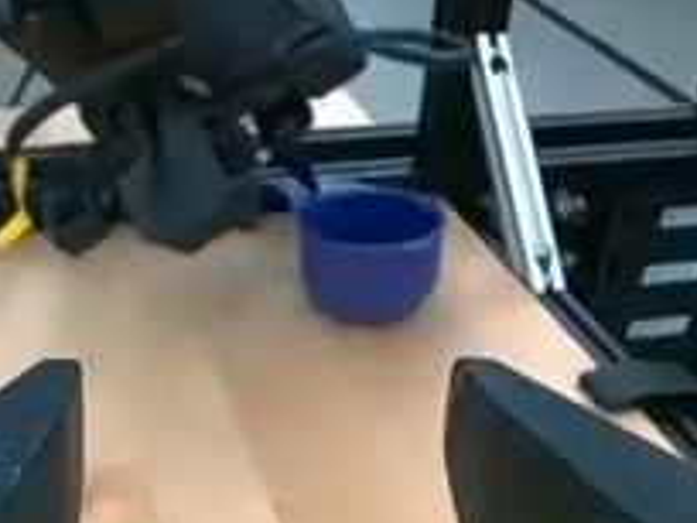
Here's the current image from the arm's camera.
* **lens-to-point column 480, row 326 distance:** 23 in
* **point column 592, row 52 → point column 541, row 80 length:** 14 in
* **point column 131, row 370 camera depth:** 20 in
* **farther item, point column 418, row 391 vs point column 592, row 52:** Point column 592, row 52
* **nearest pick (point column 360, row 415, point column 541, row 80):** Point column 360, row 415
* **point column 654, row 521 depth from viewpoint:** 3 in
